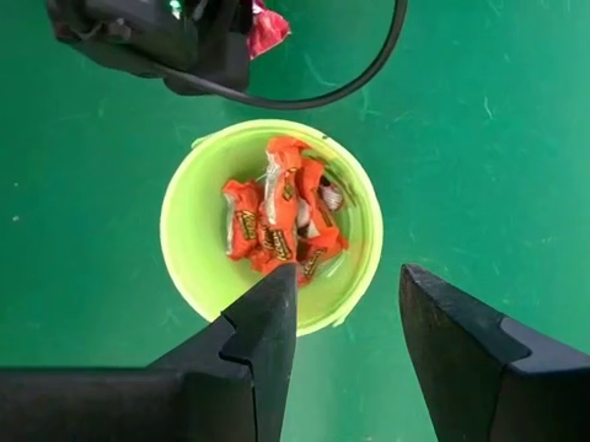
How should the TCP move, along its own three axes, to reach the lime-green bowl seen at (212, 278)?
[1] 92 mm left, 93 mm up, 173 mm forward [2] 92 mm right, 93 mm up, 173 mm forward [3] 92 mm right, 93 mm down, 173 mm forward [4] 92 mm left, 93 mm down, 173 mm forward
4
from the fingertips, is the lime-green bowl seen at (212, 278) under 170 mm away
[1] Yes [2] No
2
